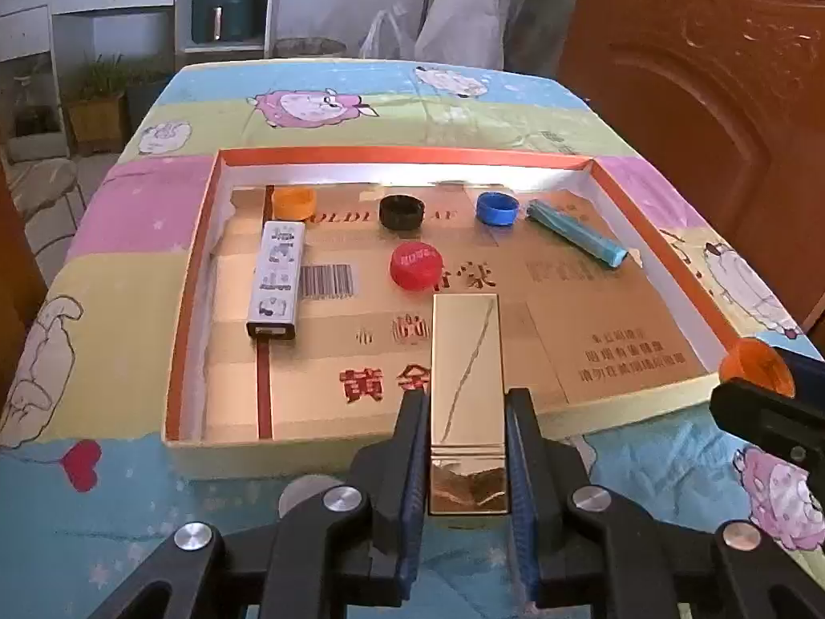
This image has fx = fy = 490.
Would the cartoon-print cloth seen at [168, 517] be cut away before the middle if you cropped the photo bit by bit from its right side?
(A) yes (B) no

B

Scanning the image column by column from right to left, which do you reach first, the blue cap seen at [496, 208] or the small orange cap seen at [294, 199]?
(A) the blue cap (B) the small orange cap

A

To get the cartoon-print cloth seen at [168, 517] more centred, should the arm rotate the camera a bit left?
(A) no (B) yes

B

